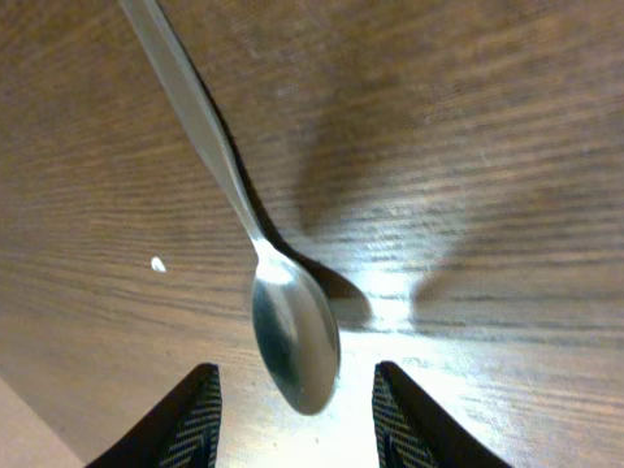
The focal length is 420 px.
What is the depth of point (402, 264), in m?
0.09
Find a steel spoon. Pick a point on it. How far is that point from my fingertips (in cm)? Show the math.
Where the fingertips would meet: pixel (296, 384), depth ≈ 9.5 cm
Steel spoon: pixel (294, 324), depth ≈ 10.7 cm
Ahead = object depth - fingertip depth = 10.7 - 9.5 = 1.2 cm
Right of the fingertips ≈ -0.1 cm
Down from the fingertips ≈ -1.1 cm
Distance = √(ahead² + right² + down²) = √(1.2² + (-0.1)² + (-1.1)²) = 1.6 cm
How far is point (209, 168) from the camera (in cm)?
10.0
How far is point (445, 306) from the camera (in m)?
0.09
